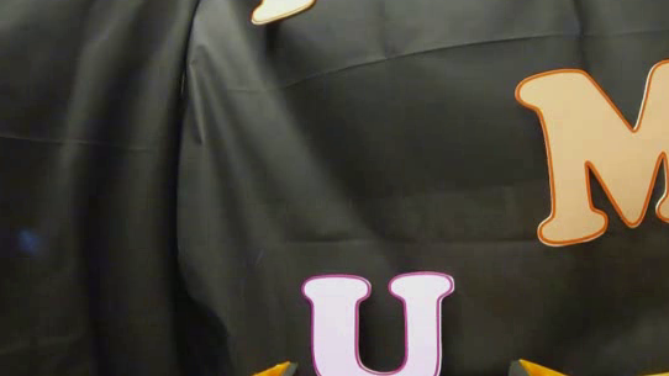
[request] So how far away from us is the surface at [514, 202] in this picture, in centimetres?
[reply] around 57.3 cm
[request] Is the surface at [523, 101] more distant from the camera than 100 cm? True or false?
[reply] false
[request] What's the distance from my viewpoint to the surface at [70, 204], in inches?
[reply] around 25.7 in
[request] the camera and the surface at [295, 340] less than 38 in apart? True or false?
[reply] true
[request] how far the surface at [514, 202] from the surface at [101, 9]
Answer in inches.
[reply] around 39.8 in
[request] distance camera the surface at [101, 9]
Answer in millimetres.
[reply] around 735 mm
